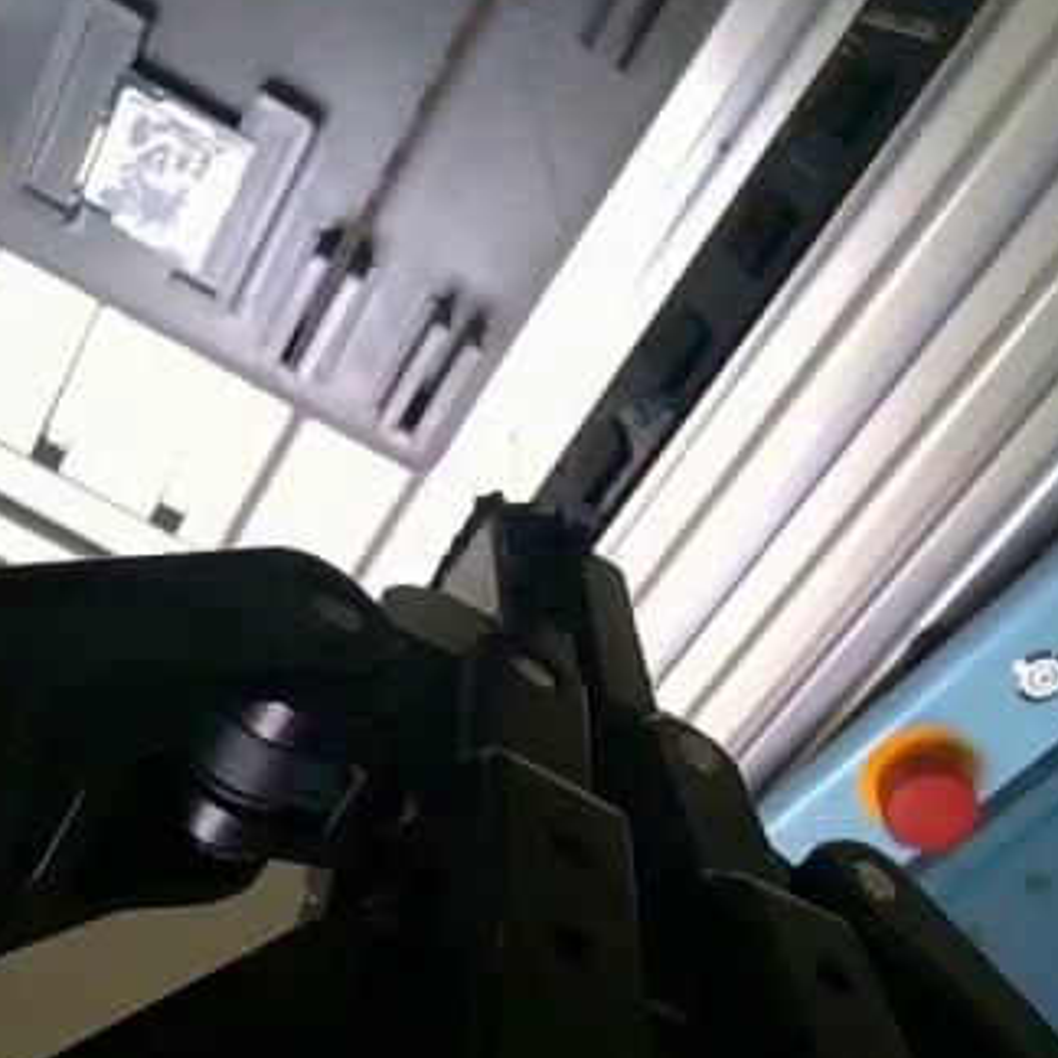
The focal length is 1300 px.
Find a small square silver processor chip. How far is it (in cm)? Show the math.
Location: (164, 168)
Opposite edges: (96, 142), (230, 209)
Span in the image = sqrt((230 - 96)^2 + (209 - 142)^2) = 150 px
Actual span: about 3.7 cm
Distance = focal length * actual span / span in the image = 1300 * 3.7 / 150 = 32.1 cm
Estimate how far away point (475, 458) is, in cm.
38.6
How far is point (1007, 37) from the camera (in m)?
0.328
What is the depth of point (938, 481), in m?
0.388
